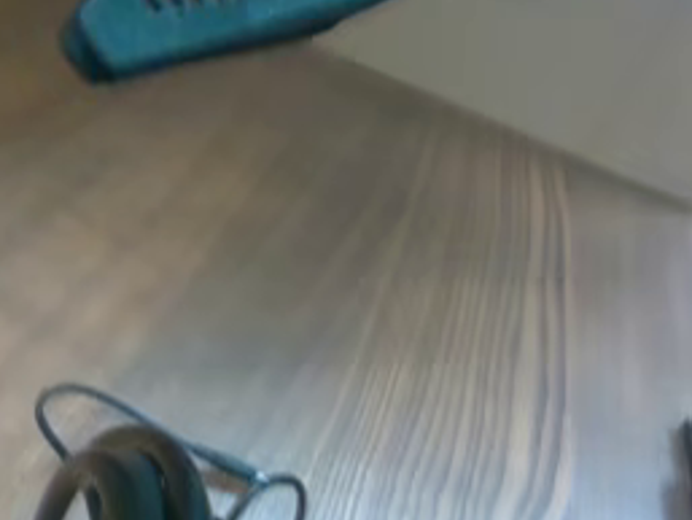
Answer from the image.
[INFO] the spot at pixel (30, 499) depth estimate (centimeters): 39
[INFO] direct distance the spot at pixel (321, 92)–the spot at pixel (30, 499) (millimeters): 560
